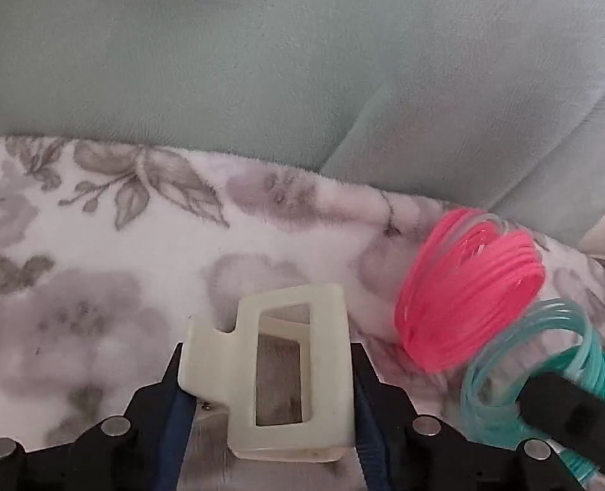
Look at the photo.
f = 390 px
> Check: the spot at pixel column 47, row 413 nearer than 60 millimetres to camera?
No.
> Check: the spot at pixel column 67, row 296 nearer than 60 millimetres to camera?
No.
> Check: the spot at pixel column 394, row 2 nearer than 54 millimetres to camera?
No.
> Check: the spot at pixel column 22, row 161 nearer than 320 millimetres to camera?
Yes.
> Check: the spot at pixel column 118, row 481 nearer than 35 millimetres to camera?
No.
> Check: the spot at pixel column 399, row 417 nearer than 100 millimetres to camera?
Yes.
